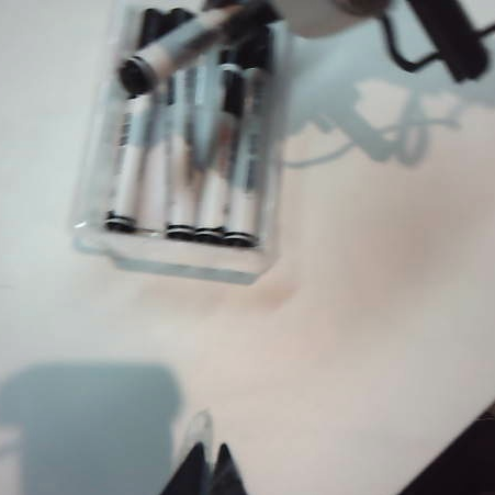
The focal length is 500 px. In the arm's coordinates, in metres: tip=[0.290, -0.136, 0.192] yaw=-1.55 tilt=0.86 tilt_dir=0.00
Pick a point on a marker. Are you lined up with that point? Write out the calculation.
Marker: pixel (256, 52)
Where the gripper would land, going straight down: (223, 454)
Offset right in the picture ≈ 0.009 m
Offset up in the picture ≈ 0.222 m
Picture right, in the arm's axes = (cos(yaw), sin(yaw)) = (cos(-1.55), sin(-1.55)) = (0.021, -1.000)
Picture up, in the arm's axes = (-sin(yaw), cos(yaw)) = (1.000, 0.021)
Move = offset right × picture right + offset up × picture up = 0.009 × (0.021, -1.000) + 0.222 × (1.000, 0.021) = (0.222, -0.004) m
Target = tip + move = (0.290, -0.136) + (0.222, -0.004) = (0.512, -0.140) m
Distance to move = √(0.222² + (-0.004)²) = 0.222 m
Lined up (within 0.02 m)? 0.222 ≥ 0.02, so no
